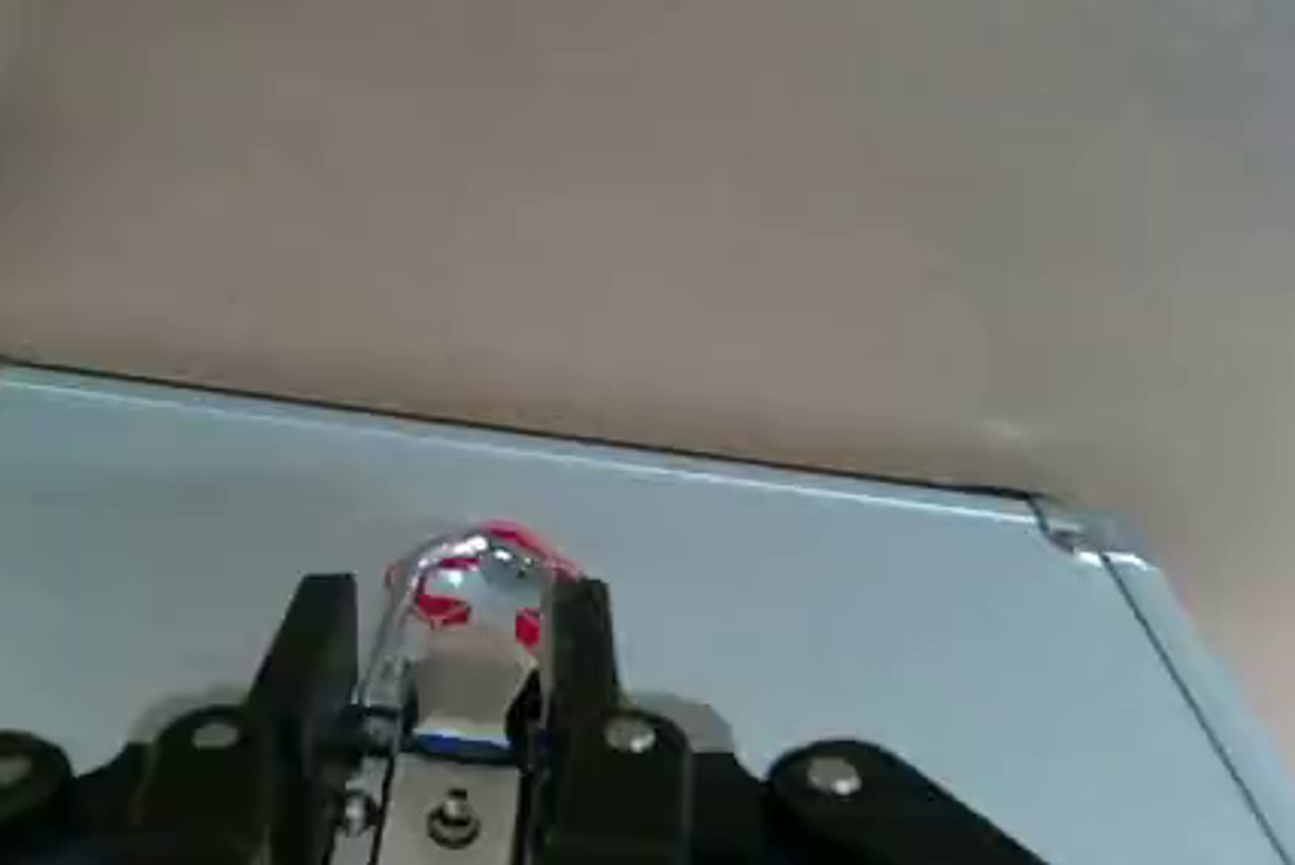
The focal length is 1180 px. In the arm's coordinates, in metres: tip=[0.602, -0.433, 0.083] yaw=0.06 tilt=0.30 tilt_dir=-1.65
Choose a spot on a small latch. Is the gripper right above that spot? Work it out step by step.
Small latch: at (471, 599)
Going straight down, the gripper lands at: (462, 619)
Offset right in the image ≈ -0.001 m
Offset up in the image ≈ -0.011 m
Image right, in the arm's axes = (cos(yaw), sin(yaw)) = (cos(0.06), sin(0.06)) = (0.998, 0.060)
Image up, in the arm's axes = (-sin(yaw), cos(yaw)) = (-0.060, 0.998)
Move = offset right × image right + offset up × image up = -0.001 × (0.998, 0.060) + (-0.011) × (-0.060, 0.998) = (0.000, -0.011) m
Goal = tip + move = (0.602, -0.433) + (0.000, -0.011) = (0.602, -0.444) m
Distance to move = √(0.000² + (-0.011)²) = 0.011 m
Lined up (within 0.02 m)? 0.011 < 0.02, so yes
